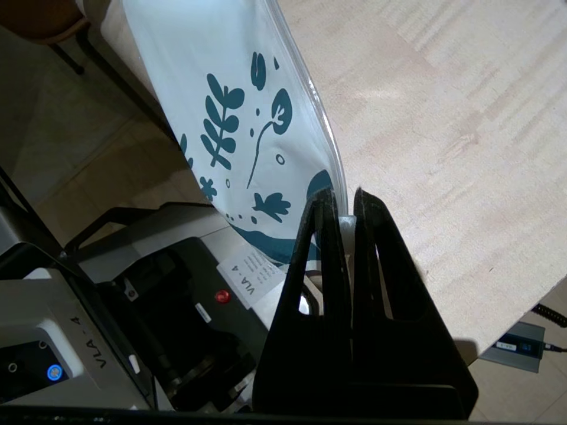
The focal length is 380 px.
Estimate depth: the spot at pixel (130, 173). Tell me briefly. Roughly 112.3 cm.
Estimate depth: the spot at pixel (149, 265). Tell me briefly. Roughly 80.5 cm.
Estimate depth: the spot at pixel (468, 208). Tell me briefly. Roughly 19.2 cm.
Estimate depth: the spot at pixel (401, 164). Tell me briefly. Roughly 20.2 cm.
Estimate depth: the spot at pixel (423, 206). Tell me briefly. Roughly 19.7 cm.
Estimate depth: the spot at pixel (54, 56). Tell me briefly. Roughly 124.5 cm.
